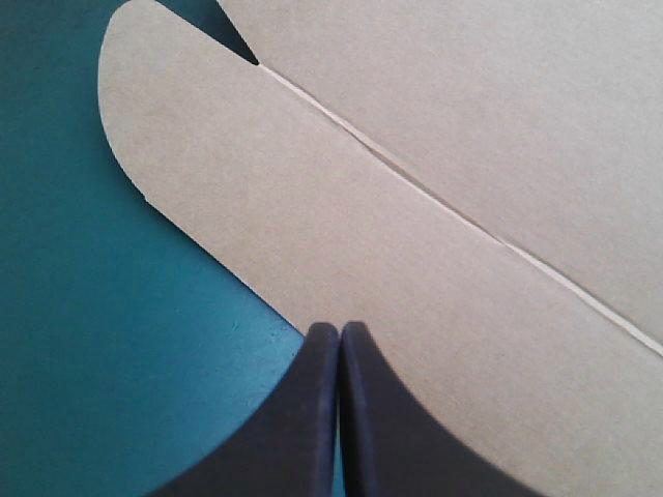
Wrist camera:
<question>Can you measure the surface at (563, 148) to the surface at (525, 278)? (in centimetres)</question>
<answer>8.4 cm</answer>
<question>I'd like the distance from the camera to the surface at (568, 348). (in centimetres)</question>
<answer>25.8 cm</answer>
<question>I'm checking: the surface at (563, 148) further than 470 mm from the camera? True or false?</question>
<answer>False</answer>
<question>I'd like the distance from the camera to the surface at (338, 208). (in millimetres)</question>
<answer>291 mm</answer>
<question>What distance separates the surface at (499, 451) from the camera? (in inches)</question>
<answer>9.5 in</answer>
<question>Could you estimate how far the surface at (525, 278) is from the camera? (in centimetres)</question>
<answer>27.2 cm</answer>
